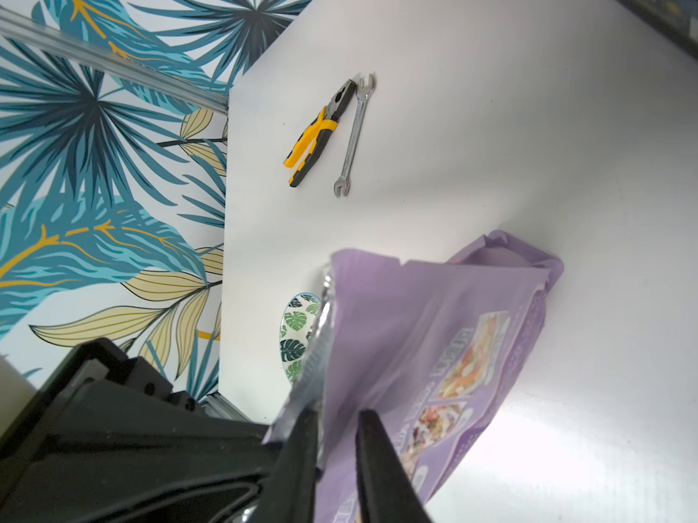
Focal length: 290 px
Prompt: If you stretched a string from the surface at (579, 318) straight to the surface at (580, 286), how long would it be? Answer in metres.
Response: About 0.023 m

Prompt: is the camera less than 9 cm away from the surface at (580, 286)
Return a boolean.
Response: False

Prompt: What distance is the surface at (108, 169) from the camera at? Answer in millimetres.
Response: About 625 mm

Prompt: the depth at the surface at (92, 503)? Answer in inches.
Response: About 3.2 in

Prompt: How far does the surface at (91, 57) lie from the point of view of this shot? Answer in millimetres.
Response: About 595 mm

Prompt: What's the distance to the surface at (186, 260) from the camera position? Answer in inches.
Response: About 28.7 in

